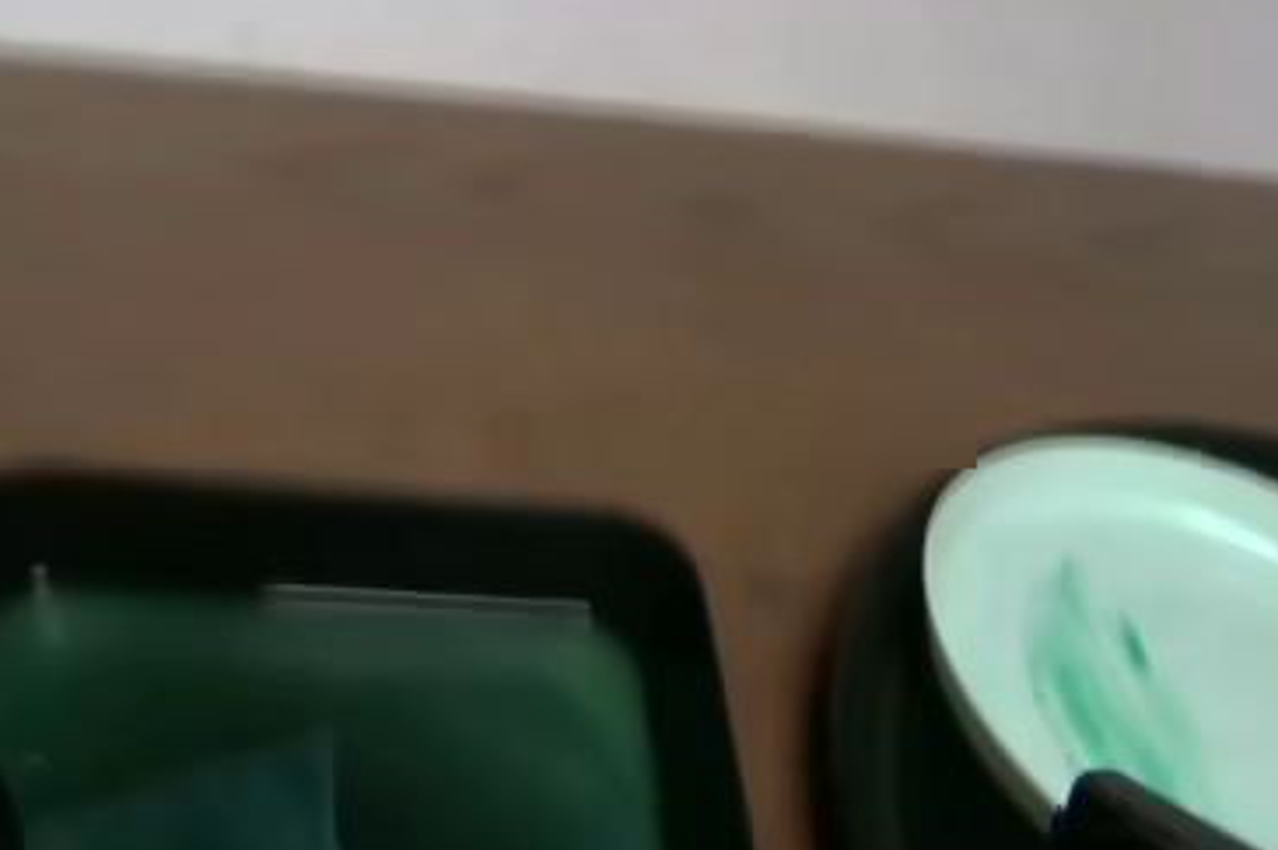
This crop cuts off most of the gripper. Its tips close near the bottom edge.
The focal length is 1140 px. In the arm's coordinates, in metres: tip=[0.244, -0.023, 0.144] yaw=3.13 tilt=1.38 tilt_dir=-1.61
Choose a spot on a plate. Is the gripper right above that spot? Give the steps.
Plate: at (1262, 725)
Where the gripper would land: below the picture
Error right in the picture: about 0.224 m
Error up in the picture: about 0.145 m
Picture right, in the arm's axes = (cos(yaw), sin(yaw)) = (cos(3.13), sin(3.13)) = (-1.000, 0.012)
Picture up, in the arm's axes = (-sin(yaw), cos(yaw)) = (-0.012, -1.000)
Move = error right * picture right + error up * picture up = 0.224 * (-1.000, 0.012) + 0.145 * (-0.012, -1.000) = (-0.226, -0.142) m
Goal = tip + move = (0.244, -0.023) + (-0.226, -0.142) = (0.018, -0.165) m
Length of the move = sqrt((-0.226)^2 + (-0.142)^2) = 0.267 m
Lined up (within 0.02 m)? 0.267 >= 0.02, so no
